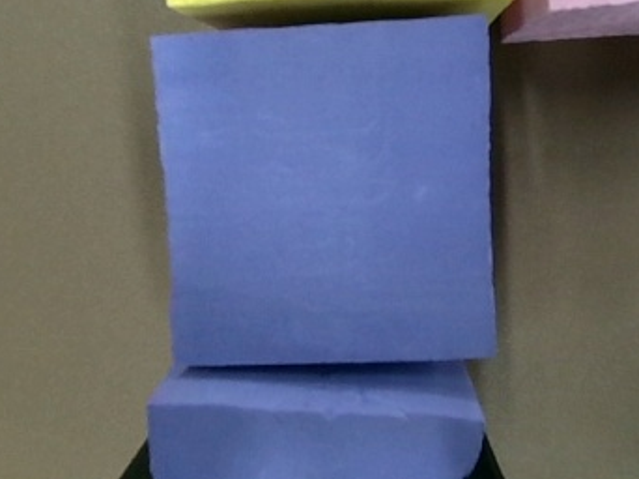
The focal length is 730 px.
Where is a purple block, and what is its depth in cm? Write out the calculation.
Pixel: (327, 148)
Edges: (320, 26), (329, 361)
Size in the image = √((329 − 320)² + (361 − 26)²) = 335 px
True size ≈ 5.7 cm
Distance = focal length × true size ÷ size in the image = 730 × 5.7 ÷ 335 = 12.4 cm
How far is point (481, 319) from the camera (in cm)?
12.4
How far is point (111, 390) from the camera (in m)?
0.20
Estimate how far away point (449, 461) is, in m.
0.12
